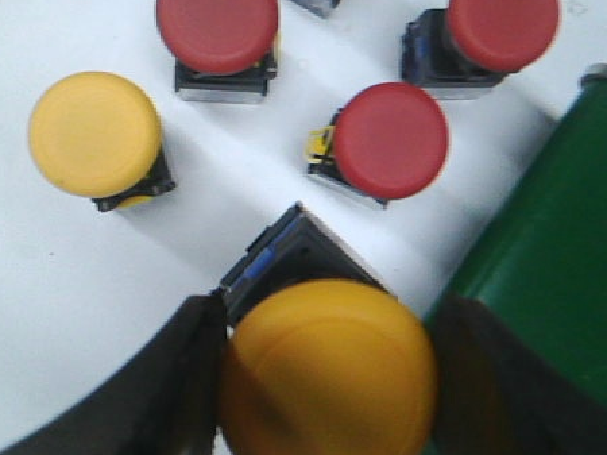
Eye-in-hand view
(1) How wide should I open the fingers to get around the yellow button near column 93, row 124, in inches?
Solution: 1.5 in.
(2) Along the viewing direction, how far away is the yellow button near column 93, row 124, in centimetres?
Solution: 19.9 cm.
